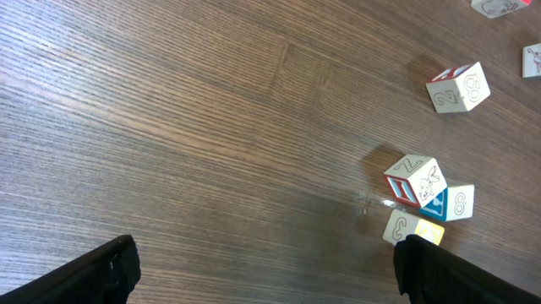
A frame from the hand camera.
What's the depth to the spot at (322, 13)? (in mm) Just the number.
209

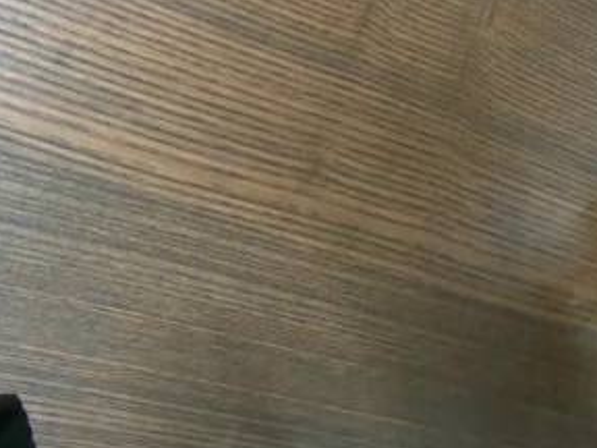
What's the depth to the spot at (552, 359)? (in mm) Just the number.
226

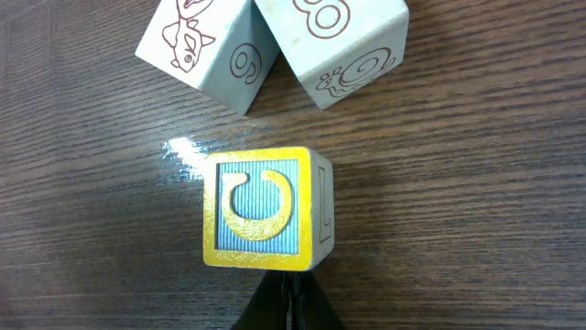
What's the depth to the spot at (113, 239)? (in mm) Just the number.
124

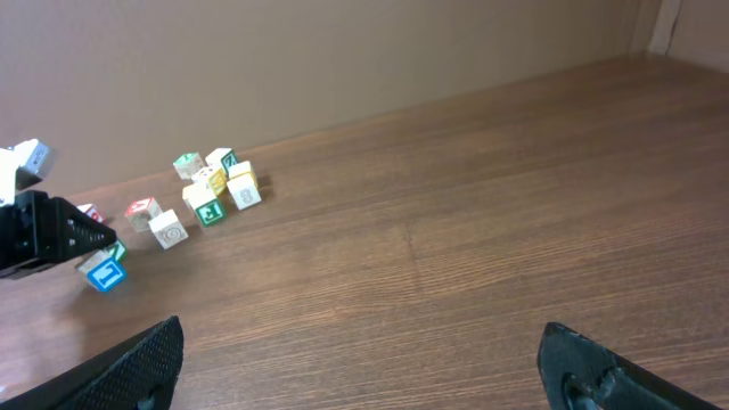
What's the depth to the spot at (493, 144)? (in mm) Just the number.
466

